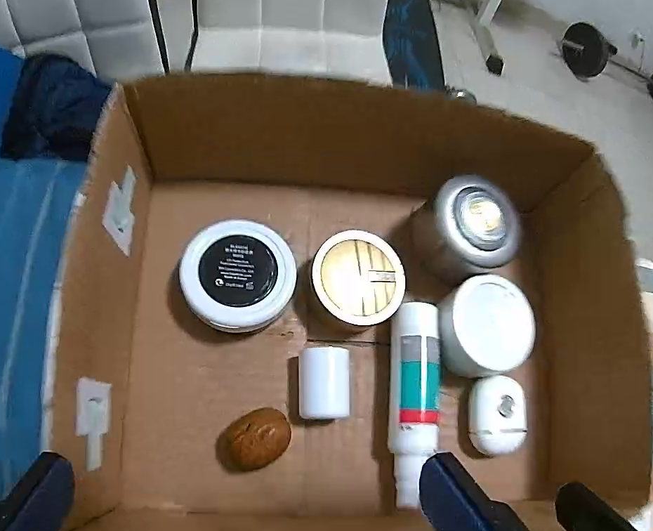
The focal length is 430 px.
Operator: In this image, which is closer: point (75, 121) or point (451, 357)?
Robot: point (451, 357)
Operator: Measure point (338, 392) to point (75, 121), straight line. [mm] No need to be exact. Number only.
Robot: 604
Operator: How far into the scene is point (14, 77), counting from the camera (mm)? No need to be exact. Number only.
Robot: 533
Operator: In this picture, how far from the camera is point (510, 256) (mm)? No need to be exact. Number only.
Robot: 267
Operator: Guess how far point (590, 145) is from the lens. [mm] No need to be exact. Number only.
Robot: 259
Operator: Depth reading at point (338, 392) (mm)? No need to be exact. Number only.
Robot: 246
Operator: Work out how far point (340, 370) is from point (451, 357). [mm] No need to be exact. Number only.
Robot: 74
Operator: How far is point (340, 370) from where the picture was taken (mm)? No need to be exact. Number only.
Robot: 251
